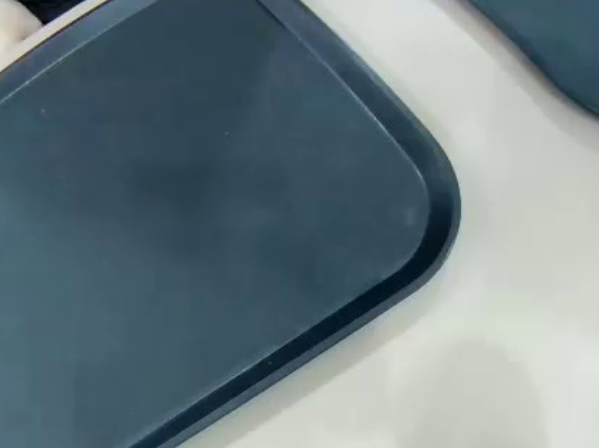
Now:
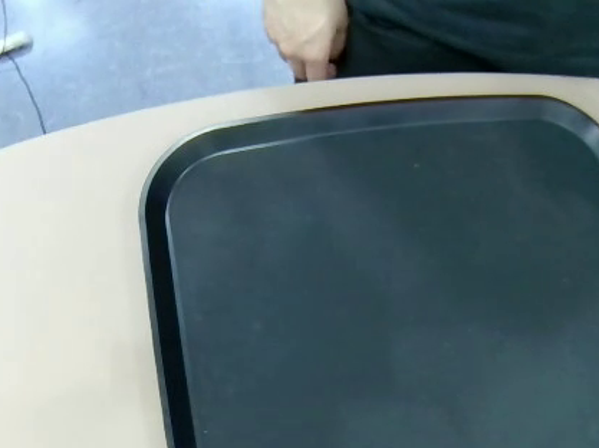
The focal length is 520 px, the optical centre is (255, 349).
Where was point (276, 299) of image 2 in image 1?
out of view
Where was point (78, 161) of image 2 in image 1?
out of view
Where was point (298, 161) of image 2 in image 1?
out of view
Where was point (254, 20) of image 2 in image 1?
hidden
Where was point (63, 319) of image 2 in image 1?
out of view
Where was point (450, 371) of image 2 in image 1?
[119, 285]
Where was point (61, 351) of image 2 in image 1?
out of view
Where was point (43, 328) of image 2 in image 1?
out of view
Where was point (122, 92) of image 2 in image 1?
out of view
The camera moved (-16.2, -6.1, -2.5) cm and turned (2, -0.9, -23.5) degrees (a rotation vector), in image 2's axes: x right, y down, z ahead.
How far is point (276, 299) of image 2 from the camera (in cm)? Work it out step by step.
Match in image 1: out of view, so can't triangulate
Estimated depth: about 30.1 cm
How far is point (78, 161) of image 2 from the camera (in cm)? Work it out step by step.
Match in image 1: out of view, so can't triangulate
Estimated depth: about 33.1 cm
